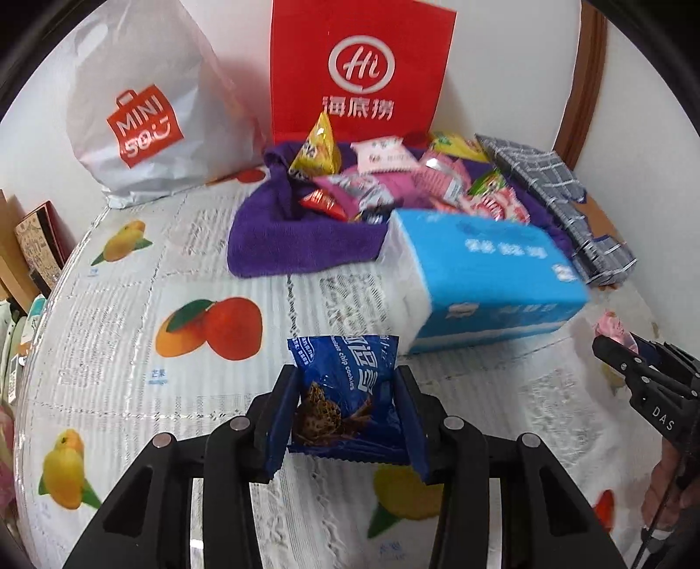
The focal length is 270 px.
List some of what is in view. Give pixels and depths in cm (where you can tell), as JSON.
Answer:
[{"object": "purple towel", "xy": [280, 241], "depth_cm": 18.9}, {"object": "blue tissue pack", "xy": [486, 280], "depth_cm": 13.9}, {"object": "red paper bag", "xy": [361, 66]}, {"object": "white plastic shopping bag", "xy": [140, 101]}]

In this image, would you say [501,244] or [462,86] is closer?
[501,244]

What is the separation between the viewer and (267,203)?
0.661ft

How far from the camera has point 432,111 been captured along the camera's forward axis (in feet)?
0.963

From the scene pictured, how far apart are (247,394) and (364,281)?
4.68 inches

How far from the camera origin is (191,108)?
20.2 cm

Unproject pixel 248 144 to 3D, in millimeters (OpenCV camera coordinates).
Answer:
(-131, -216, 301)

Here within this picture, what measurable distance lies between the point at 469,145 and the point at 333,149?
0.308 meters

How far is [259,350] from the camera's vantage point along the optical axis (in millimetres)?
164

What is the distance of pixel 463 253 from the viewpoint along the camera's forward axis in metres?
0.149

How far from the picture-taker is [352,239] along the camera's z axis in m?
0.197

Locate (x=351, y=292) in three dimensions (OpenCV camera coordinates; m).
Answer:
(0.005, -0.009, 0.200)

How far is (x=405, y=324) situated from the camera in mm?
163

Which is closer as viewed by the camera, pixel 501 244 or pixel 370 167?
pixel 501 244

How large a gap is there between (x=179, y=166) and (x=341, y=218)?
22.4 cm

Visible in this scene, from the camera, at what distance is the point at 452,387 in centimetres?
15.8

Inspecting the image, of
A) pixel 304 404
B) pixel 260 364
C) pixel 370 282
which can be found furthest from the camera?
pixel 370 282

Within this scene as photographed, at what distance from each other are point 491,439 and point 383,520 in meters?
0.080
